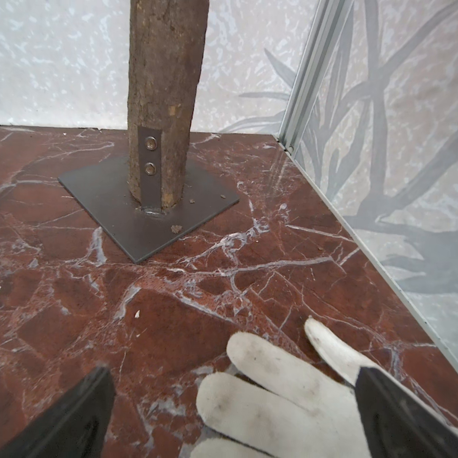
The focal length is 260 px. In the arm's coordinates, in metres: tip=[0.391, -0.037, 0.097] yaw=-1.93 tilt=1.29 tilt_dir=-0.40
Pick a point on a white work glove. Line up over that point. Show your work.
White work glove: pixel (296, 418)
Going straight down, the gripper lands at: (212, 435)
Offset right in the image ≈ 0.054 m
Offset up in the image ≈ 0.010 m
Image right, in the arm's axes = (cos(yaw), sin(yaw)) = (cos(-1.93), sin(-1.93)) = (-0.352, -0.936)
Image up, in the arm's axes = (-sin(yaw), cos(yaw)) = (0.936, -0.352)
Move = offset right · image right + offset up · image up = 0.054 · (-0.352, -0.936) + 0.010 · (0.936, -0.352) = (-0.010, -0.054) m
Target = tip + move = (0.391, -0.037) + (-0.010, -0.054) = (0.381, -0.091) m
Length of the move = √((-0.010)² + (-0.054)²) = 0.055 m
Lined up before the move (within 0.02 m)? 0.055 ≥ 0.02, so no
